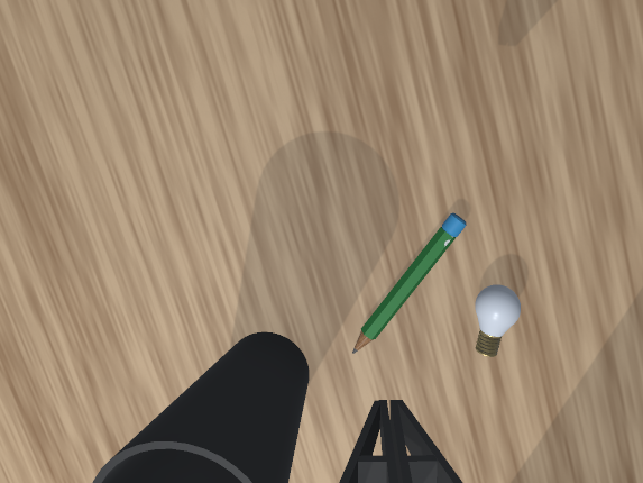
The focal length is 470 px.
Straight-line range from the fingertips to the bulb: twelve centimetres.
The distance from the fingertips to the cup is eight centimetres.
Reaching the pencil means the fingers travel two centimetres to the right, zero centimetres up and twelve centimetres forward.
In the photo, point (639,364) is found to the right of the gripper.
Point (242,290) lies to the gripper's left.
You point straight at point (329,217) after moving two centimetres to the left and three centimetres up.
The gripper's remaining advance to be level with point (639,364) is eleven centimetres.
